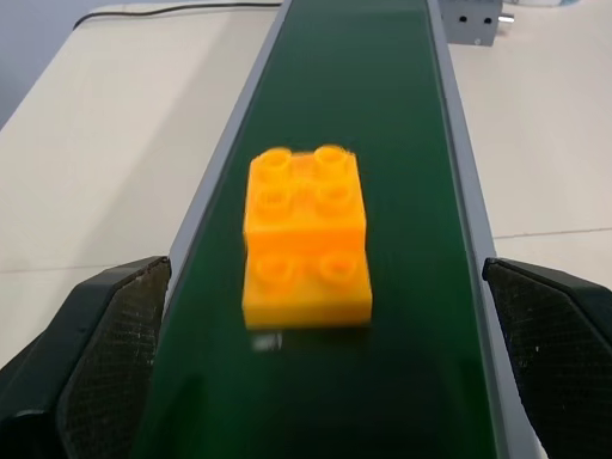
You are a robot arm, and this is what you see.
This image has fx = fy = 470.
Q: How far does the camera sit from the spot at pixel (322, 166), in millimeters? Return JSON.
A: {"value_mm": 120}
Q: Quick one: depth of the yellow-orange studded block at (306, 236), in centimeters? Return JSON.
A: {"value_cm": 11.3}
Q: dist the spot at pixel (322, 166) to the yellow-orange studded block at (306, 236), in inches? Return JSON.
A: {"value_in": 0.8}
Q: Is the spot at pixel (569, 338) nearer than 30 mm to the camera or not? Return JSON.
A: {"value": false}
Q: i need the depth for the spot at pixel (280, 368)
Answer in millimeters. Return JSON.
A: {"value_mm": 107}
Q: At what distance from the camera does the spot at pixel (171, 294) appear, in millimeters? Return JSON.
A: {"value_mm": 126}
